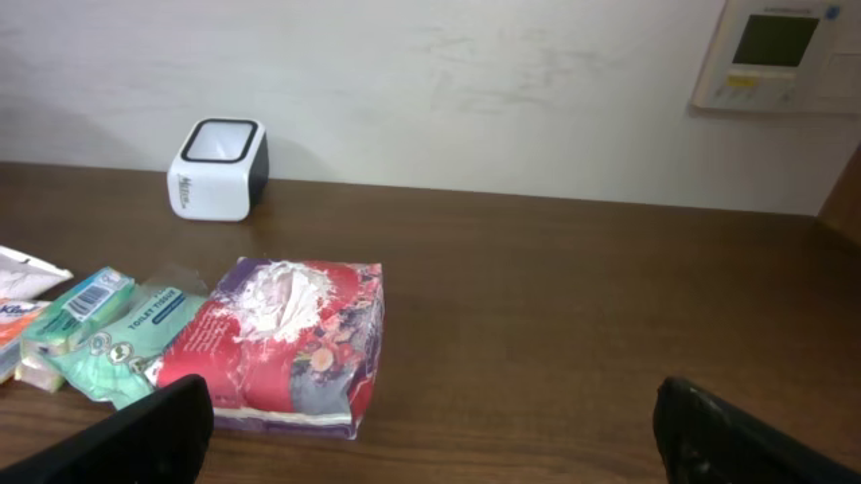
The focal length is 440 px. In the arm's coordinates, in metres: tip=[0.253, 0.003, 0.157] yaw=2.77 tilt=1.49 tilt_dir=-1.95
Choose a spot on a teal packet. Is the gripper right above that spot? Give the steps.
Teal packet: at (102, 369)
Where the gripper would land: below the picture
Error right in the picture: about -0.187 m
Error up in the picture: about 0.122 m
Picture right, in the arm's axes = (cos(yaw), sin(yaw)) = (cos(2.77), sin(2.77)) = (-0.932, 0.363)
Picture up, in the arm's axes = (-sin(yaw), cos(yaw)) = (-0.363, -0.932)
Move = error right * picture right + error up * picture up = -0.187 * (-0.932, 0.363) + 0.122 * (-0.363, -0.932) = (0.130, -0.182) m
Goal = tip + move = (0.253, 0.003) + (0.130, -0.182) = (0.383, -0.179) m
Length of the move = sqrt(0.130^2 + (-0.182)^2) = 0.224 m
Lined up (within 0.02 m)? 0.224 >= 0.02, so no
